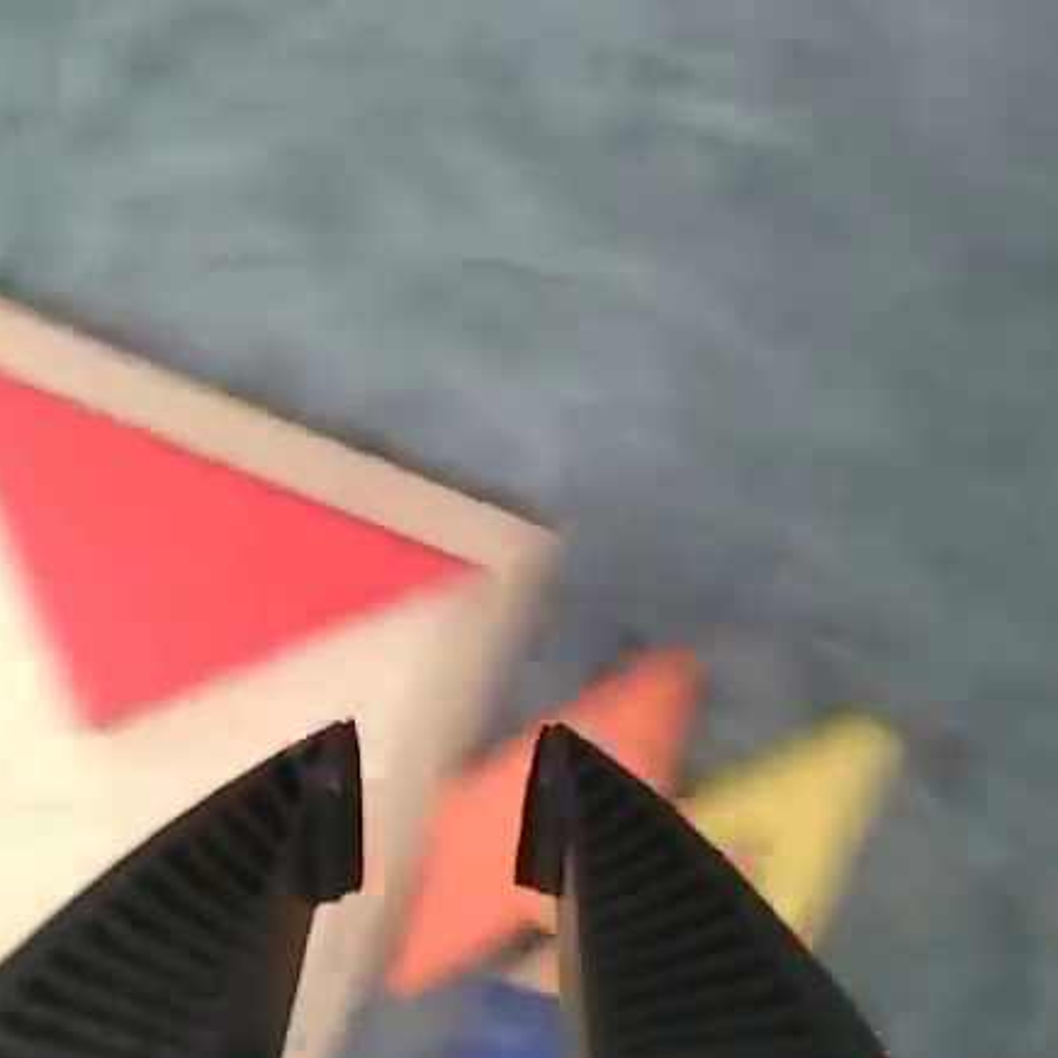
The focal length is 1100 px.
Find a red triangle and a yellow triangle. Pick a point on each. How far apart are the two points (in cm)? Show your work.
Red triangle: pixel (176, 570), depth: about 17.8 cm
Yellow triangle: pixel (794, 813), depth: about 18.8 cm
Offset in the image plane: about 11.1 cm
Depth offset = 18.8 - 17.8 = 1.0 cm
Total distance = sqrt(offset in the image plane^2 + depth offset^2) = sqrt(11.1^2 + 1.0^2) = 11.1 cm
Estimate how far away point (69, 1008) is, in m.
0.08
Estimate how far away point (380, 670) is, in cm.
18.9
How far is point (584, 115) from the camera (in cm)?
18.6
